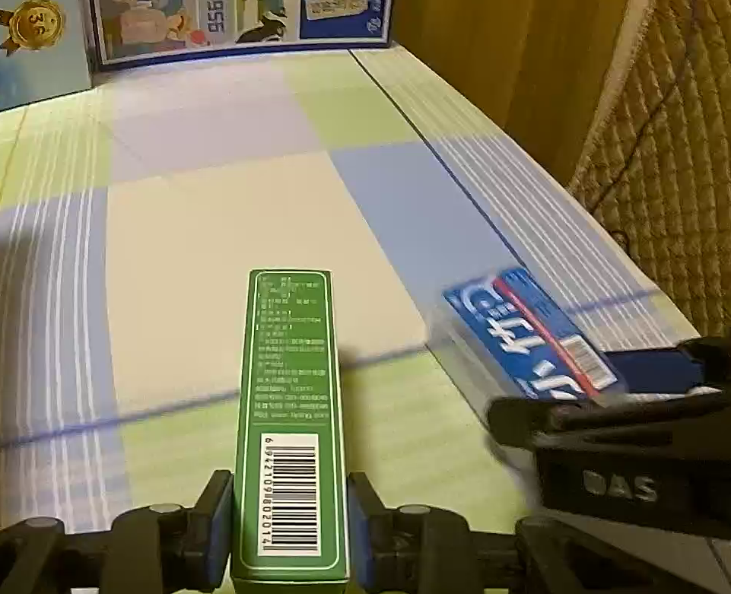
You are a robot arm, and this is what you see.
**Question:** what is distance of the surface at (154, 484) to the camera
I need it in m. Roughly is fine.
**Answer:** 0.20

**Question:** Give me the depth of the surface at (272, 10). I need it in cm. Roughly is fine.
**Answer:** 47

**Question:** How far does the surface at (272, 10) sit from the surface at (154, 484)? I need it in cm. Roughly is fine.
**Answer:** 43

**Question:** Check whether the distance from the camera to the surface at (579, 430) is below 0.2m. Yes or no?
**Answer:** Yes

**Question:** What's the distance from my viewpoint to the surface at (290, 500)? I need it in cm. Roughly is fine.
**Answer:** 14

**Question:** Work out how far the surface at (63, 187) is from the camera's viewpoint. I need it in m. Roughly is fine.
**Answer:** 0.32

